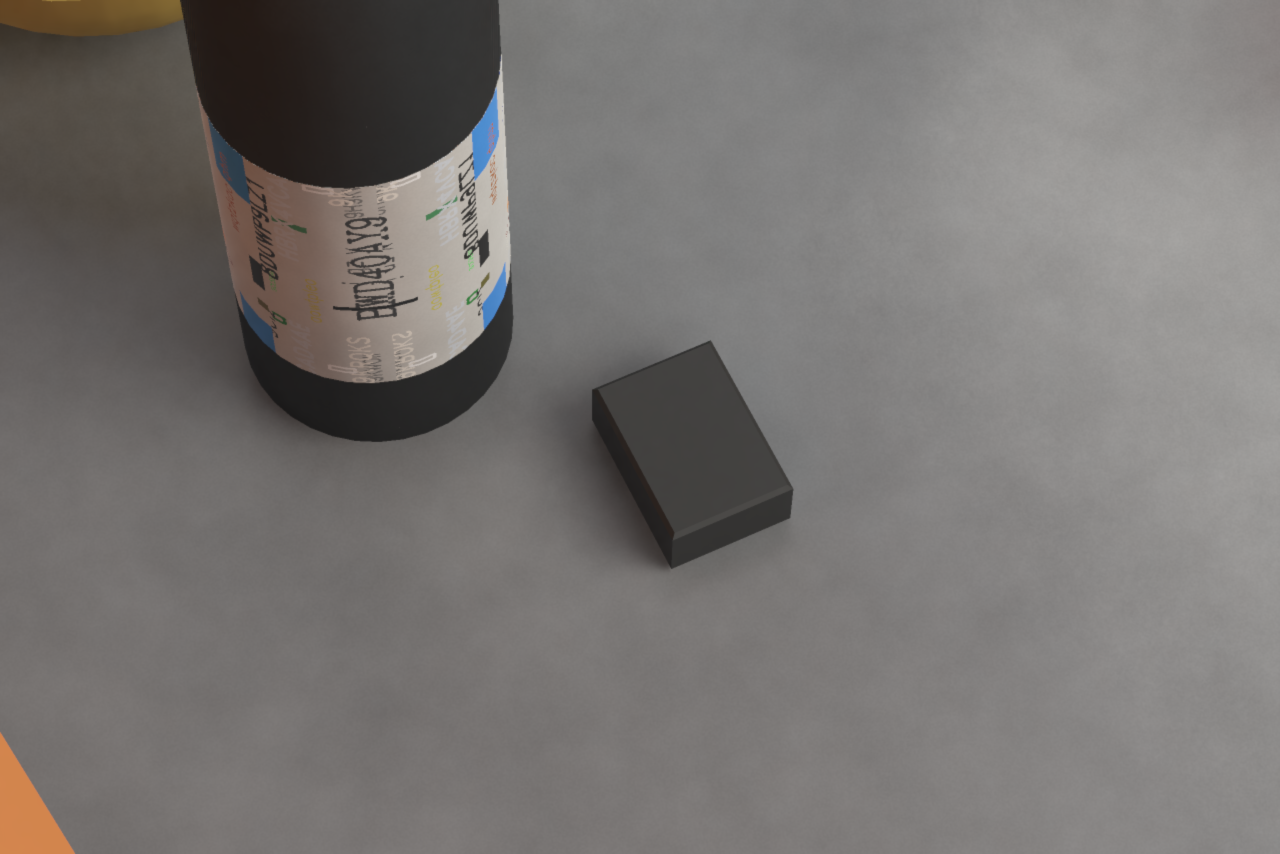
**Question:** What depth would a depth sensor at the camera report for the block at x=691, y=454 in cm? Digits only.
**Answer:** 109.6

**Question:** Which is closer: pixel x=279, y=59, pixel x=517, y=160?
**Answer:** pixel x=279, y=59

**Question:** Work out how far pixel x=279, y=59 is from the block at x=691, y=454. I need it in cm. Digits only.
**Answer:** 22.5

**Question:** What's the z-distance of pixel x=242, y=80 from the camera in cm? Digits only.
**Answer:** 95.1

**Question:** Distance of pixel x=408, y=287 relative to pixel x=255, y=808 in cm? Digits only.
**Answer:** 16.6

